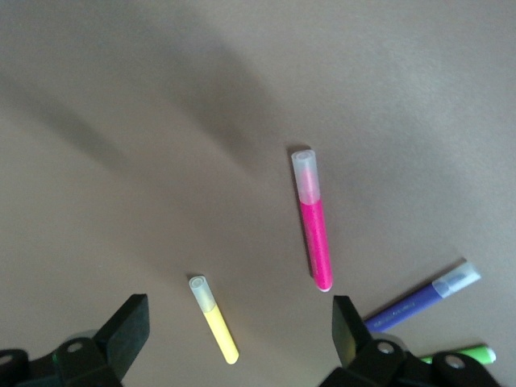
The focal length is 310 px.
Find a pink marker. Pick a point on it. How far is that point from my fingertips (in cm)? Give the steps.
Where the fingertips would meet: pixel (240, 315), depth ≈ 16.4 cm
Pink marker: pixel (313, 222), depth ≈ 22.8 cm
Forward = object depth − fingertip depth = 22.8 − 16.4 = 6.4 cm
Right of the fingertips ≈ 4.9 cm
Down from the fingertips ≈ -4.4 cm
Straight-line distance = √(forward² + right² + down²) = √(6.4² + 4.9² + (-4.4)²) = 9.2 cm
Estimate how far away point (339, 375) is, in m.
0.09
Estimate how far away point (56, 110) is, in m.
0.20
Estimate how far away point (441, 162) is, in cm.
20.8
